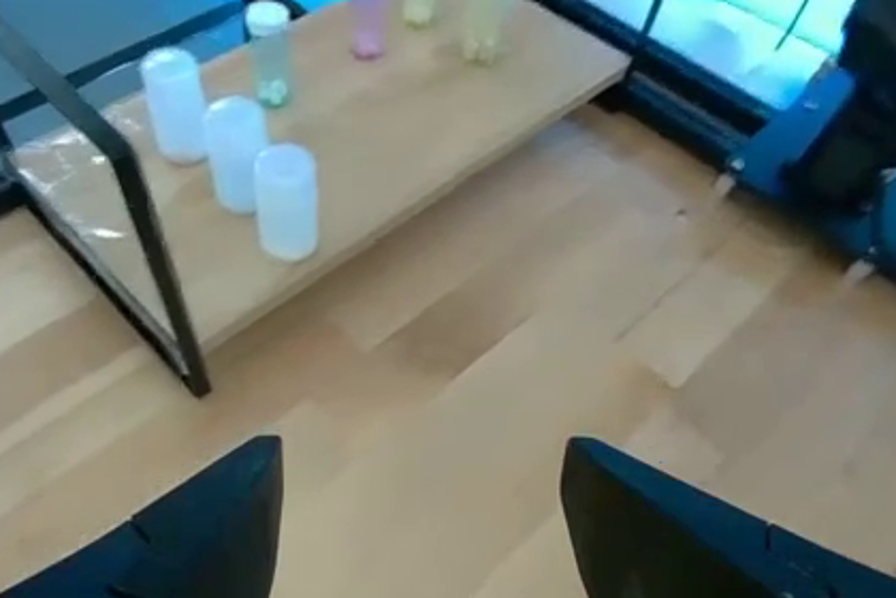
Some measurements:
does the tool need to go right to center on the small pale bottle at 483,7 yes
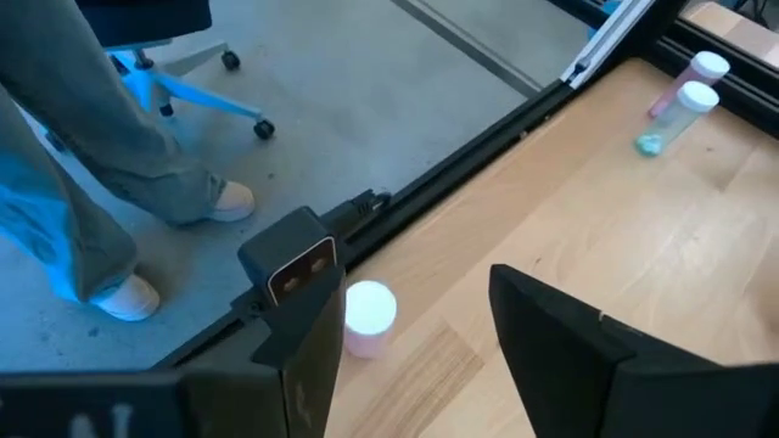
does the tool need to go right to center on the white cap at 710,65 yes
